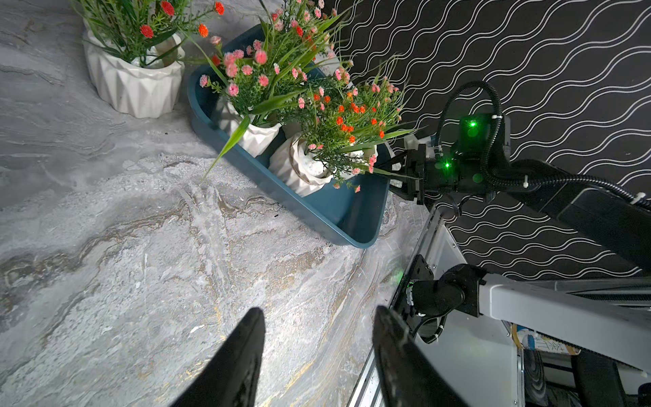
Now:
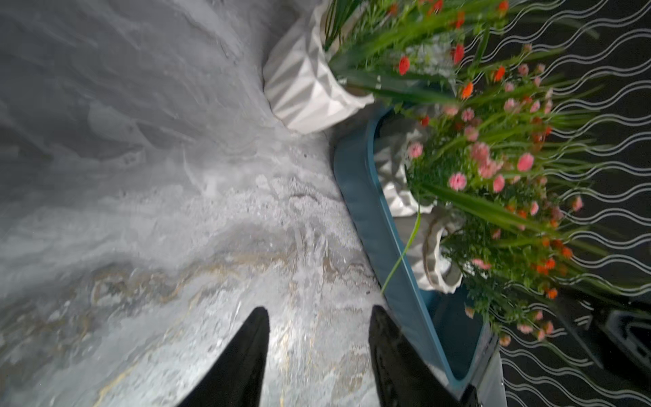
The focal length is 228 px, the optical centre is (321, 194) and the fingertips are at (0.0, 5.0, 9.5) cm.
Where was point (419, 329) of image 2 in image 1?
[322, 225]
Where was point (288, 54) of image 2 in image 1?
[89, 60]
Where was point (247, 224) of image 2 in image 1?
[128, 198]
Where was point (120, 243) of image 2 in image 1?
[14, 243]
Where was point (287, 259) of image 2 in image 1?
[180, 213]
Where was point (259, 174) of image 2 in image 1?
[125, 160]
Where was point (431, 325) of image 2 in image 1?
[324, 219]
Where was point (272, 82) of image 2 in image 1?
[98, 87]
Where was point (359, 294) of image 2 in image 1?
[268, 219]
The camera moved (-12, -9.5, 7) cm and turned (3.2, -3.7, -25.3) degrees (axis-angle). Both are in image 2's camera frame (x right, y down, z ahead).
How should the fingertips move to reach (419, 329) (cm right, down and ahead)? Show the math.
Match in image 1: (322, 225)
Lens distortion: small
Corrected for the turn = (322, 225) rotated by (-3.2, 3.7, 25.3) degrees = (320, 238)
Disparity in x = 320 - 419 = -99 px
Pixels from centre = 320 - 321 = -1 px
Depth = (focal length · move right - pixels from centre · move ahead) / disparity = (228 · (-12) - (-1) · 7) / (-99) = (-2736 - (-7)) / (-99) = -2729 / (-99) = 27.6 cm
Right of the camera ≈ 11.9 cm
Down from the camera ≈ 15.4 cm
From the fingertips = (right, down, depth) - fingertips = (11.9, 15.4, 27.6) - (0.0, 5.0, 9.5) = (11.9, 10.4, 18.1) cm
Would the fingertips close on that exact spot? no
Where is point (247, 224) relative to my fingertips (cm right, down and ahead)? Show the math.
Match in image 1: (128, 198)
Lens distortion: small
Corrected for the turn = (128, 198) rotated by (-3.2, 3.7, 25.3) degrees = (166, 135)
Disparity in y = 135 - 224 = -89 px
Pixels from centre = 135 - 194 = -59 px
Depth = (focal length · move down - pixels from centre · move ahead) / disparity = (228 · (-9.5) - (-59) · 7) / (-89) = (-2166 - (-413)) / (-89) = -1753 / (-89) = 19.7 cm
Right of the camera ≈ -6.4 cm
Down from the camera ≈ 2.4 cm
From the fingertips = (right, down, depth) - fingertips = (-6.4, 2.4, 19.7) - (0.0, 5.0, 9.5) = (-6.4, -2.6, 10.2) cm
Would the fingertips close on that exact spot? no
